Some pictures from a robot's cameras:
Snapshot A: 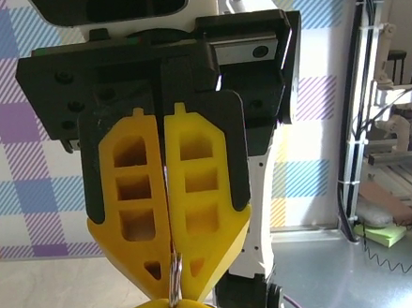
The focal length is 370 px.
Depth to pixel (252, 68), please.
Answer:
154 mm
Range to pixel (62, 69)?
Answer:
126 mm
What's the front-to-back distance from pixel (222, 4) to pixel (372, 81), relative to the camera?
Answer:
424 mm
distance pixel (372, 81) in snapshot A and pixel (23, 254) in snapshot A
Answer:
866 mm
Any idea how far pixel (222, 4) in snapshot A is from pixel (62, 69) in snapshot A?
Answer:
201 mm
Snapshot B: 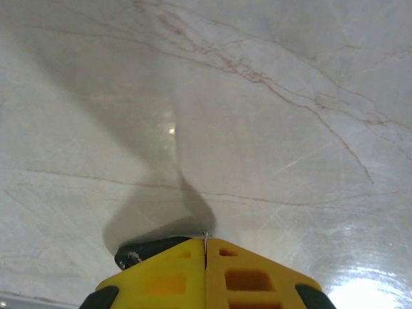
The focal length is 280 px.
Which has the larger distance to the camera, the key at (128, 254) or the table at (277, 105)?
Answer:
the key
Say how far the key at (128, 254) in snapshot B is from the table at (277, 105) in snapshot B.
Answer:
83 mm
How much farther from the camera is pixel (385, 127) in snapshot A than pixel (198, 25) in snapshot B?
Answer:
1183 mm
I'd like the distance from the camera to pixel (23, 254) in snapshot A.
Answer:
869 mm
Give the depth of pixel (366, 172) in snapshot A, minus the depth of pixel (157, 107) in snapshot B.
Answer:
1046 mm
